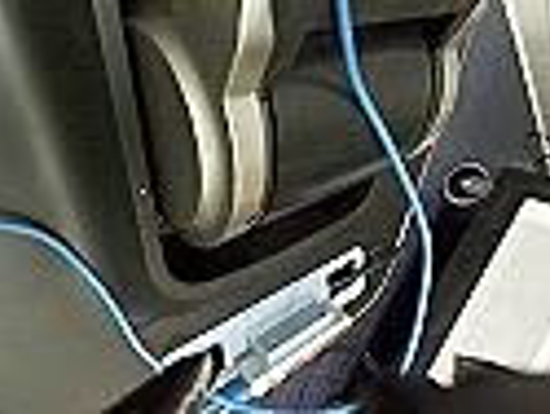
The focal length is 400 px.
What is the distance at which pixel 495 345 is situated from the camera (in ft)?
3.078

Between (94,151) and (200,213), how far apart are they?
0.063m

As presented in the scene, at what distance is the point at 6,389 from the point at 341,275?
0.262 metres

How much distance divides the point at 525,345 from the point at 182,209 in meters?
0.991

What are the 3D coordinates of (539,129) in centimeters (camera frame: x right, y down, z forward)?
(100.8, -29.4, 156.7)

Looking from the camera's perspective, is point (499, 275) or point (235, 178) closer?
point (235, 178)

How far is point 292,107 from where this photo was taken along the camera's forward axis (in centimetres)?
16.3

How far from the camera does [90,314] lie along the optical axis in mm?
219

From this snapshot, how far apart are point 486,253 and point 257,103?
103.7 cm

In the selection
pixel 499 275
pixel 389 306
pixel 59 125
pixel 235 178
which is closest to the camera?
pixel 235 178

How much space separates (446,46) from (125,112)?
0.169 meters

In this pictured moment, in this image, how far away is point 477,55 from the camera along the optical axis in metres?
1.097

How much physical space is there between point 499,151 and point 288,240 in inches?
54.26

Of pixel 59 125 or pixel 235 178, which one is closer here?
pixel 235 178

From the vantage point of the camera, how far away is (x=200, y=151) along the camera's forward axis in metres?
0.157

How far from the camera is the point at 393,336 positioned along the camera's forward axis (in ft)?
4.190

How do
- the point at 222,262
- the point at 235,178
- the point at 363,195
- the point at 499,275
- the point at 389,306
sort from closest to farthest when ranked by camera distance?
the point at 235,178 → the point at 222,262 → the point at 363,195 → the point at 499,275 → the point at 389,306

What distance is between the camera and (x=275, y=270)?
1.013 feet

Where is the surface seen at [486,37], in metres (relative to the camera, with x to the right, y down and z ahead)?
(0.566, -0.455, 1.100)

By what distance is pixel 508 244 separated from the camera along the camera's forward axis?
1.004 m

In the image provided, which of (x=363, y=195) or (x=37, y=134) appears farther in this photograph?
(x=363, y=195)

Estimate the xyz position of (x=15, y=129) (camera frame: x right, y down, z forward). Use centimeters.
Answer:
(-12.1, -3.6, 17.8)

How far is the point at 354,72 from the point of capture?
0.556 ft
